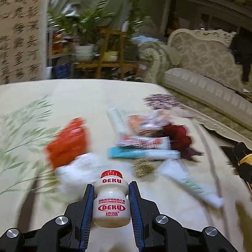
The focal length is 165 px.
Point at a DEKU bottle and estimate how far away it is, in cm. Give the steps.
Location: (111, 201)
Endpoints: (94, 198), (127, 198)
Span in pixels = 127 - 94 = 33 px
Physical span ≈ 2.2 cm
Depth = focal length * physical span / span in pixels = 165 * 2.2 / 33 = 11.0 cm
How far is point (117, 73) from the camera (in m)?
1.315
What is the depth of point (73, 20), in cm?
100.6
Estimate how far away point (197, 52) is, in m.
1.625
